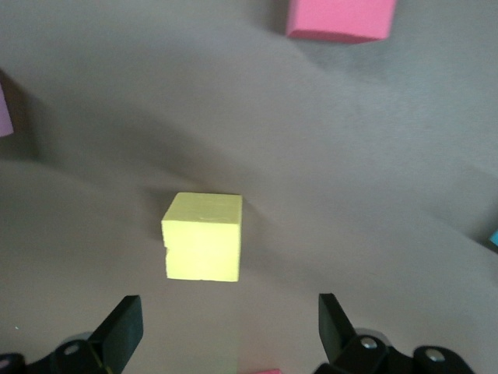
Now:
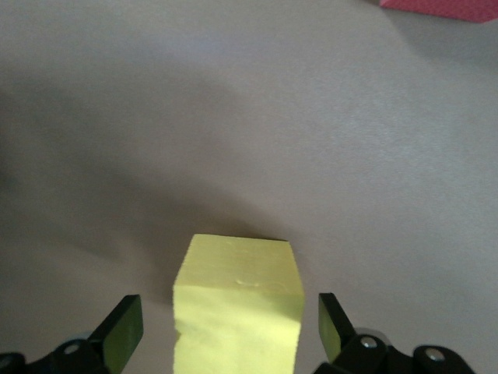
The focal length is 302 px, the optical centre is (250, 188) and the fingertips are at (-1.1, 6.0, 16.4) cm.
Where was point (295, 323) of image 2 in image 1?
[235, 242]
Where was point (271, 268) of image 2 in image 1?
[222, 210]
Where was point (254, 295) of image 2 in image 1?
[209, 225]
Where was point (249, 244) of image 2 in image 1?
[213, 197]
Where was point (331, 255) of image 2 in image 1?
[271, 204]
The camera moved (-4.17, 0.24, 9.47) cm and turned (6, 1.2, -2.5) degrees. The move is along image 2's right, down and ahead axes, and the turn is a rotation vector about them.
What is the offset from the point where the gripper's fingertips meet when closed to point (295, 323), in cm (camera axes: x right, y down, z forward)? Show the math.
Same point in image 1: (235, 242)
Lens distortion: small
Corrected for the turn = (235, 242) rotated by (-6, -1.2, 2.5) degrees = (225, 275)
Disparity in x = 225 − 295 = -70 px
Pixels from centre = 225 − 250 = -25 px
Depth = (focal length × move right − pixels from centre × move ahead) ÷ disparity = (302 × (-4.17) − (-25) × 9.47) ÷ (-70) = (-1259.34 − (-236.75)) ÷ (-70) = -1022.59 ÷ (-70) = 14.6 cm
Right of the camera = (x − centre x) × depth ÷ focal length = (295 − 250) × 14.6 ÷ 302 = 2.2 cm
Down from the camera = (y − centre y) × depth ÷ focal length = (323 − 188) × 14.6 ÷ 302 = 6.5 cm
Offset = (right, down, depth) − fingertips = (2.2, 6.5, 14.6) − (-1.1, 6.0, 16.4) = (3.3, 0.5, -1.8) cm
Between the fingers? maybe
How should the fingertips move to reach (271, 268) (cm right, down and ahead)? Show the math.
Same point in image 1: (222, 210)
Lens distortion: small
Corrected for the turn = (222, 210) rotated by (-6, -1.2, 2.5) degrees = (214, 241)
Disparity in x = 214 − 271 = -57 px
Pixels from centre = 214 − 250 = -36 px
Depth = (focal length × move right − pixels from centre × move ahead) ÷ disparity = (302 × (-4.17) − (-36) × 9.47) ÷ (-57) = (-1259.34 − (-340.92)) ÷ (-57) = -918.42 ÷ (-57) = 16.1 cm
Right of the camera = (x − centre x) × depth ÷ focal length = (271 − 250) × 16.1 ÷ 302 = 1.1 cm
Down from the camera = (y − centre y) × depth ÷ focal length = (268 − 188) × 16.1 ÷ 302 = 4.3 cm
Offset = (right, down, depth) − fingertips = (1.1, 4.3, 16.1) − (-1.1, 6.0, 16.4) = (2.2, -1.7, -0.3) cm
Between the fingers? maybe
